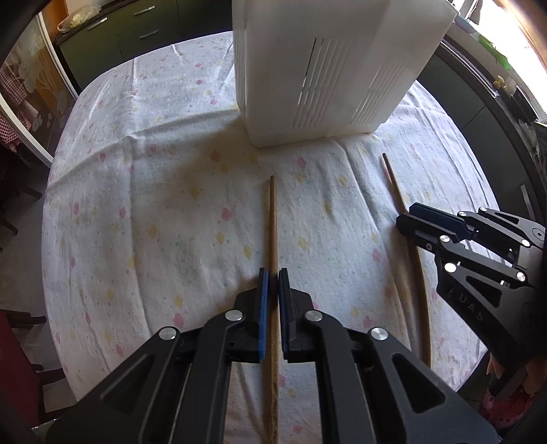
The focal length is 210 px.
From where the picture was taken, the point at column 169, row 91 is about 18 centimetres away.
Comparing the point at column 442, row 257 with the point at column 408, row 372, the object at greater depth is the point at column 442, row 257.
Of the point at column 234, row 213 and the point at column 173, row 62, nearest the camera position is the point at column 234, row 213.
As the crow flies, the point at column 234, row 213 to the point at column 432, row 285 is 18 centimetres.
